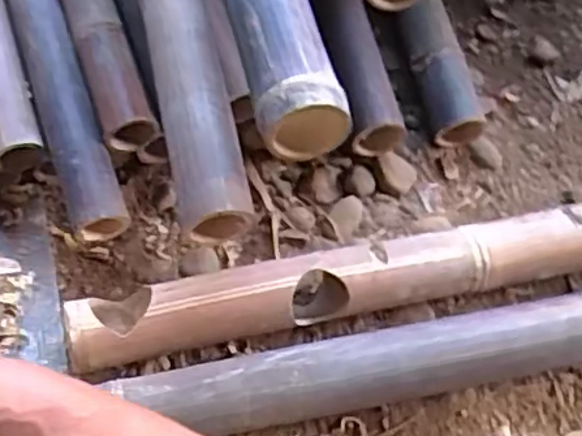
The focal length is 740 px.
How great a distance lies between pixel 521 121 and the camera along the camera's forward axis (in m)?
1.001

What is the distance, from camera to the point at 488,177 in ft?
3.107

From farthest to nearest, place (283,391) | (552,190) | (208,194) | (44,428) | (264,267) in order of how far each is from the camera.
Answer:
1. (552,190)
2. (264,267)
3. (283,391)
4. (208,194)
5. (44,428)

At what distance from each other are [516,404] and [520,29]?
0.532 metres

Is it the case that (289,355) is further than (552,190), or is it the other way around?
(552,190)

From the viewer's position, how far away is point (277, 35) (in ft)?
1.896

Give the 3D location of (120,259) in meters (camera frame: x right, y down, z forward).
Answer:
(-0.191, 0.047, 0.805)

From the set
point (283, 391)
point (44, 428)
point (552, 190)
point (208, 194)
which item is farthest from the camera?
point (552, 190)

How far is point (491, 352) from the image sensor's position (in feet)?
2.463

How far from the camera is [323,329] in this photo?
789mm

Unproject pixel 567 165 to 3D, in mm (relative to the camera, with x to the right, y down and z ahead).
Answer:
(341, -64, 986)

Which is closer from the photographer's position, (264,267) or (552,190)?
(264,267)

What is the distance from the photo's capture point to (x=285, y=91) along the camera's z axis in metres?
0.536

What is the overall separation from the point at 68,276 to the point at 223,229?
28.1 centimetres

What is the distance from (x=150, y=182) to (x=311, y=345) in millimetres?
287

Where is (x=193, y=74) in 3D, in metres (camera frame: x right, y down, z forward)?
(-0.084, -0.122, 0.629)

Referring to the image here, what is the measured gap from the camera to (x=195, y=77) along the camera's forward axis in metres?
0.627

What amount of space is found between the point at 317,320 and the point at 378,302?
6.6 cm

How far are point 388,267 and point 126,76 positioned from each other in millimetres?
342

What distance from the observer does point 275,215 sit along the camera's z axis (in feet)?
2.820

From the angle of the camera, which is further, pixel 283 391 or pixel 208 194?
pixel 283 391

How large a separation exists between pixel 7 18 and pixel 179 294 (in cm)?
38.9

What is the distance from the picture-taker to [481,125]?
95.1cm
